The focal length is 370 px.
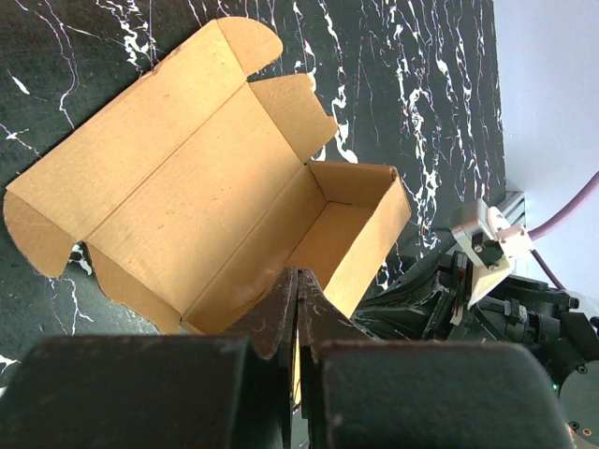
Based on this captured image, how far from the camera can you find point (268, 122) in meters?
0.311

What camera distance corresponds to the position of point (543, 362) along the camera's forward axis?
0.876 ft

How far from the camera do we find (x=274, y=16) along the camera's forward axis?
1.005 ft

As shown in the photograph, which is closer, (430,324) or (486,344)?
(486,344)

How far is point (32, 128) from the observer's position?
20.8 cm

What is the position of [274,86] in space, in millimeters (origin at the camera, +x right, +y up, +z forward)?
(-21, 114, 294)

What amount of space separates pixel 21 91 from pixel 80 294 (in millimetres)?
124

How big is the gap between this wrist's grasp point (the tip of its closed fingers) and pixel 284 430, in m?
0.080

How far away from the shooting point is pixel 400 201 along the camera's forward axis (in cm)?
29.1

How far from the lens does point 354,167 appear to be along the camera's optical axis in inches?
12.00

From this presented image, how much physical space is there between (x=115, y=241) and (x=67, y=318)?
0.183ft

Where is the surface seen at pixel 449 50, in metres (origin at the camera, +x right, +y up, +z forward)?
(0.203, 0.241, 0.493)

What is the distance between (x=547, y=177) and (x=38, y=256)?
2.547ft

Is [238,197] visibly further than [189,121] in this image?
Yes

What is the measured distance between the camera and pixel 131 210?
24.6 cm

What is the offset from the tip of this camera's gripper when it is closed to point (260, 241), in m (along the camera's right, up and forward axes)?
(-0.033, 0.007, 0.170)

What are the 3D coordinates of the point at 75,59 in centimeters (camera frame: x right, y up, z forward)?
(-13.6, 10.2, 21.8)

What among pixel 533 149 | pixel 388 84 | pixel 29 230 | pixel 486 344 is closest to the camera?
pixel 486 344

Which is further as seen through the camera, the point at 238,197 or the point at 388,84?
the point at 388,84

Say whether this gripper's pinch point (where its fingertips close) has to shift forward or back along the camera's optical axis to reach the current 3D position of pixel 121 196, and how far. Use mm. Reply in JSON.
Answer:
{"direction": "forward", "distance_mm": 92}

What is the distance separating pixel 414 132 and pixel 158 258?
1.127ft

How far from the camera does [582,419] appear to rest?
0.228m

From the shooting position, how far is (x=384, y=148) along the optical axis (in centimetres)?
42.0

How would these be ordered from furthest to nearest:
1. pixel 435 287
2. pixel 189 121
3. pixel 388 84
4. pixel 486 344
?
pixel 388 84 > pixel 435 287 > pixel 189 121 > pixel 486 344

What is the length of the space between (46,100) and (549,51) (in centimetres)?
69.6

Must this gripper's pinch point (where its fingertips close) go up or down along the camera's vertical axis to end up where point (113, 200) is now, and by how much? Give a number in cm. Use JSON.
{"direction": "up", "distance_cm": 3.7}

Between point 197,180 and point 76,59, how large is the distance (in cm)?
10.5
